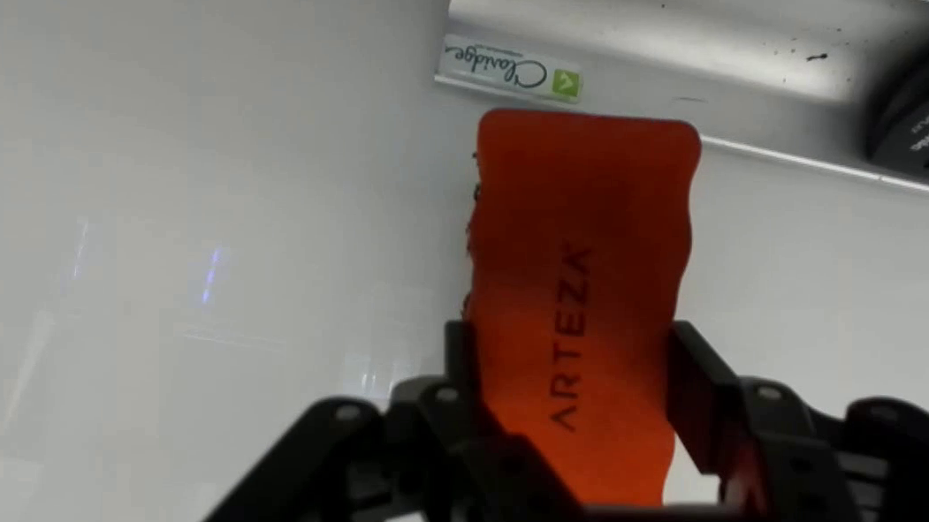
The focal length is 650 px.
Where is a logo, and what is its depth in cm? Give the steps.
Location: (522, 71)
Opposite edges: (446, 48), (546, 79)
Apparent size = √((546 − 446)² + (79 − 48)²) = 105 px
Actual size ≈ 3.6 cm
Distance = focal length × actual size / apparent size = 650 × 3.6 / 105 = 22.3 cm
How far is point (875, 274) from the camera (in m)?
0.26
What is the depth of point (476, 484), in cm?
9.2
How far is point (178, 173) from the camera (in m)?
0.23
